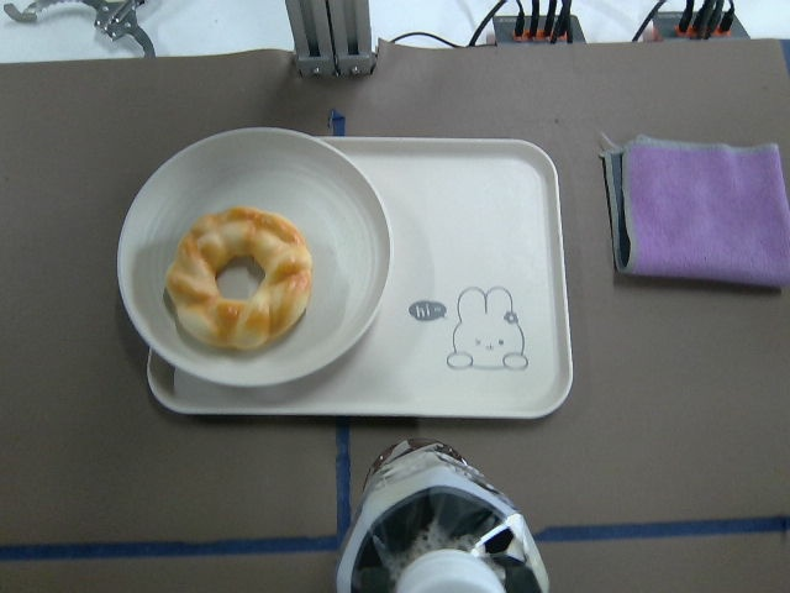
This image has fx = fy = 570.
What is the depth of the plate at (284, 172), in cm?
41.3
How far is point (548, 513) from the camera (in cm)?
39.6
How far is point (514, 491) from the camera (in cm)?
40.0
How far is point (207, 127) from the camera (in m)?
0.486
